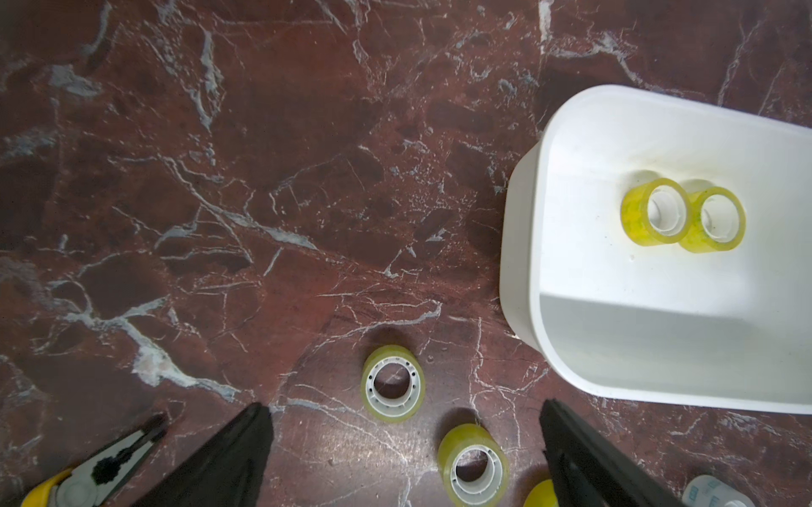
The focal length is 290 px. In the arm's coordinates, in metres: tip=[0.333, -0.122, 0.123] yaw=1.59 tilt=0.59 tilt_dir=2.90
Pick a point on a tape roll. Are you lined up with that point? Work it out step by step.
Tape roll: at (449, 455)
Going straight down, the gripper lands at: (380, 345)
Error right in the image ≈ 0.045 m
Error up in the image ≈ -0.066 m
Image right, in the arm's axes = (cos(yaw), sin(yaw)) = (cos(1.59), sin(1.59)) = (-0.019, 1.000)
Image up, in the arm's axes = (-sin(yaw), cos(yaw)) = (-1.000, -0.019)
Move = error right × image right + error up × image up = 0.045 × (-0.019, 1.000) + (-0.066) × (-1.000, -0.019) = (0.065, 0.046) m
New position = tip + move = (0.333, -0.122) + (0.065, 0.046) = (0.398, -0.076) m
Length of the move = √(0.065² + 0.046²) = 0.080 m
Lined up (within 0.02 m)? 0.080 ≥ 0.02, so no
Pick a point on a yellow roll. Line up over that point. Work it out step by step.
Yellow roll: at (717, 226)
Going straight down, the gripper lands at: (380, 345)
Error right in the image ≈ 0.265 m
Error up in the image ≈ 0.082 m
Image right, in the arm's axes = (cos(yaw), sin(yaw)) = (cos(1.59), sin(1.59)) = (-0.019, 1.000)
Image up, in the arm's axes = (-sin(yaw), cos(yaw)) = (-1.000, -0.019)
Move = error right × image right + error up × image up = 0.265 × (-0.019, 1.000) + 0.082 × (-1.000, -0.019) = (-0.087, 0.263) m
New position = tip + move = (0.333, -0.122) + (-0.087, 0.263) = (0.246, 0.141) m
Length of the move = √((-0.087)² + 0.263²) = 0.277 m
Already lined up (within 0.02 m)? 0.277 ≥ 0.02, so no
